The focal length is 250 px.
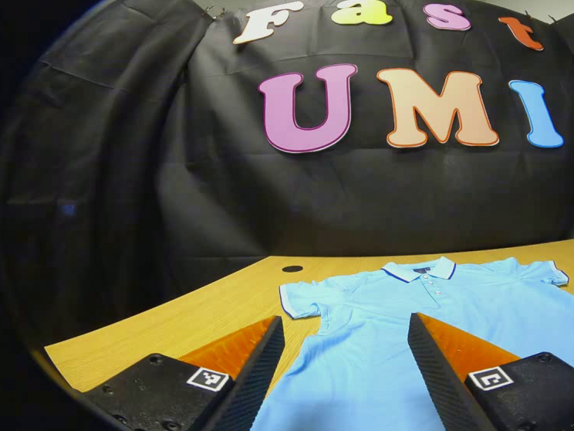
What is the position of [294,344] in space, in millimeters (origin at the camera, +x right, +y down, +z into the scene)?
(0, 166, 249)

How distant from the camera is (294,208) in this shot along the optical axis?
2.357ft

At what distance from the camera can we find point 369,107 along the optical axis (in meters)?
0.592

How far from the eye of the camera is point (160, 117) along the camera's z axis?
80.6 centimetres

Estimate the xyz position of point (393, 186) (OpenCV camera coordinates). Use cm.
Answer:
(27.5, -8.8, 59.5)

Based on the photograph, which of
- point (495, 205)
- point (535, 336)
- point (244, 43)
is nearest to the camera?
point (535, 336)

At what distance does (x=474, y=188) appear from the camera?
50.6cm

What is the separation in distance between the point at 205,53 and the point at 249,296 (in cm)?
104.1

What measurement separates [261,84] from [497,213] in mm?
851

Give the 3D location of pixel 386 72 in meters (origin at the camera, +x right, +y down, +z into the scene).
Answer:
(0.256, -0.477, 0.560)

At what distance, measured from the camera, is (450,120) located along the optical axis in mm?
509

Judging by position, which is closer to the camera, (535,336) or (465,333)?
(465,333)

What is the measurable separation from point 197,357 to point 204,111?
89.0 centimetres

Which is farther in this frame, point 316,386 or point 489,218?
point 489,218

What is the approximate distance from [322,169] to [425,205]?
302 millimetres

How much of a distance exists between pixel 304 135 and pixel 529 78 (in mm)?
796

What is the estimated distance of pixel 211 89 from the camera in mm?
777

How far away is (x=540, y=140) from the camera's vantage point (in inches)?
15.39

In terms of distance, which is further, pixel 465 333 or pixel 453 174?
pixel 453 174

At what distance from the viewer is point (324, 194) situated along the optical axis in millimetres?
677

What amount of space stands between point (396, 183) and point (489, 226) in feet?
0.989

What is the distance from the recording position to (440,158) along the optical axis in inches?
21.02

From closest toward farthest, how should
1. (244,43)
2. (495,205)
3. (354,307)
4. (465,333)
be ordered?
(465,333) → (354,307) → (495,205) → (244,43)
